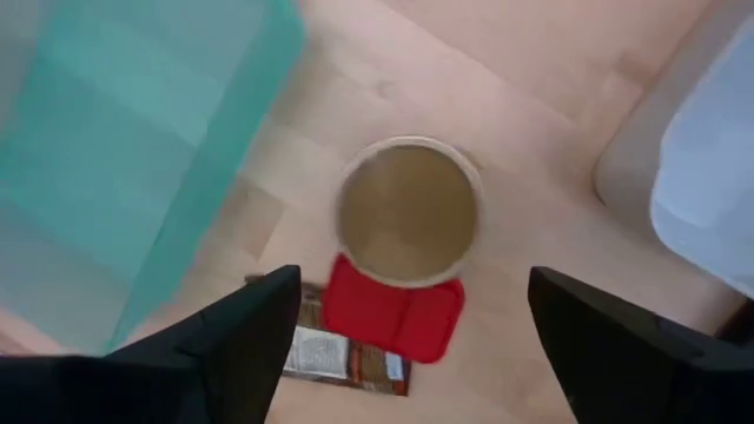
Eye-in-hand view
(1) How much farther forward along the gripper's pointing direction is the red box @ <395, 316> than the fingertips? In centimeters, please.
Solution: ~5.6 cm
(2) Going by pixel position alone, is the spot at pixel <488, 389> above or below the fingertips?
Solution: below
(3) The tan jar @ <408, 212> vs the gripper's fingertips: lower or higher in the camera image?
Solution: higher
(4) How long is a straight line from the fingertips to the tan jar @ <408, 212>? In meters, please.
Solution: ~0.038 m
